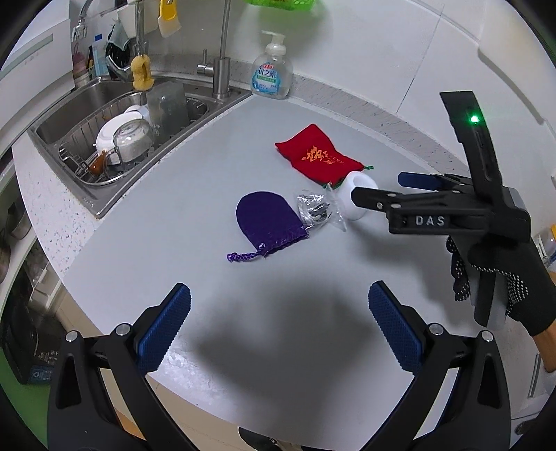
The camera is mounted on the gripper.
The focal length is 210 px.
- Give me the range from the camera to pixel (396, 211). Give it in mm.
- That's 128 millimeters.
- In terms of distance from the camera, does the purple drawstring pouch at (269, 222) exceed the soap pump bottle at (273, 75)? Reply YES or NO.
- NO
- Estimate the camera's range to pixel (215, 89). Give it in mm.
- 373 millimeters.
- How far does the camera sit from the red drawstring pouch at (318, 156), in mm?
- Roughly 302 millimeters from the viewpoint.
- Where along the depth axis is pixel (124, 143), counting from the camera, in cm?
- I'd say 28.2 centimeters.
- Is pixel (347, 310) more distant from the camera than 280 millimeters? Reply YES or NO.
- NO
